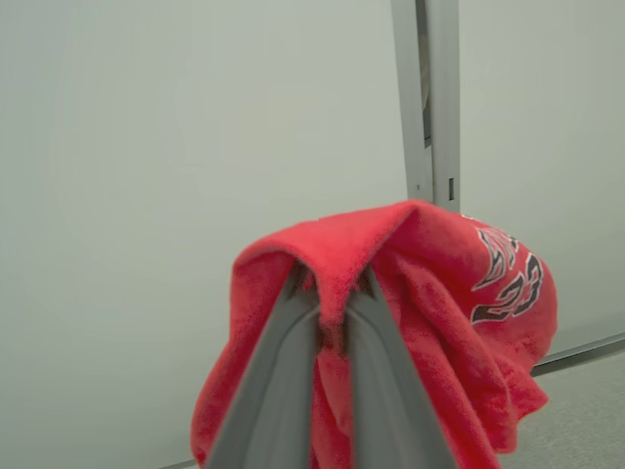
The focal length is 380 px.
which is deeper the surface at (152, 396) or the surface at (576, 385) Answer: the surface at (152, 396)
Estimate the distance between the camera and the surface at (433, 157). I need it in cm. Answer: ~51.2 centimeters
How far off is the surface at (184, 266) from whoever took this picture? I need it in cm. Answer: ~53.3 centimeters
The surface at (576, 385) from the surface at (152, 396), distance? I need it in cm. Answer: ~59.6 centimeters
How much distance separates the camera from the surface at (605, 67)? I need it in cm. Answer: ~48.5 centimeters
